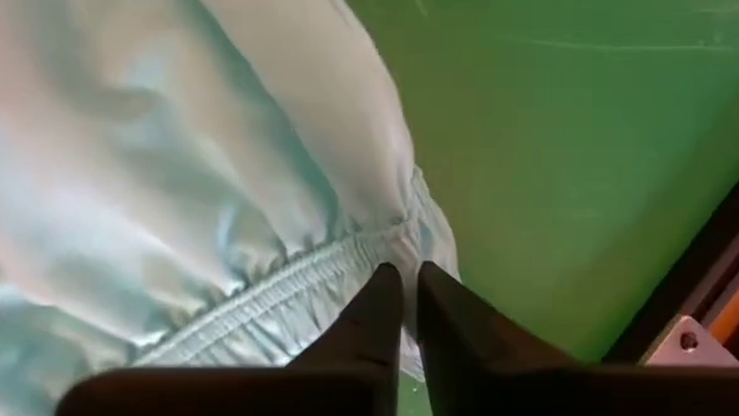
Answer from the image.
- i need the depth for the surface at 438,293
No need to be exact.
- I'd estimate 3in.
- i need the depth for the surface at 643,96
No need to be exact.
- I'd estimate 8in.
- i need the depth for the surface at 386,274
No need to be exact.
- I'd estimate 4in.
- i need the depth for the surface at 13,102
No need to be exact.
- I'd estimate 6in.
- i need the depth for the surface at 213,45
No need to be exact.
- I'd estimate 6in.
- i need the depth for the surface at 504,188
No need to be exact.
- I'd estimate 8in.
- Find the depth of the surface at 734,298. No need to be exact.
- Roughly 8in.
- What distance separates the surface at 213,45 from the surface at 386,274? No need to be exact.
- roughly 5in
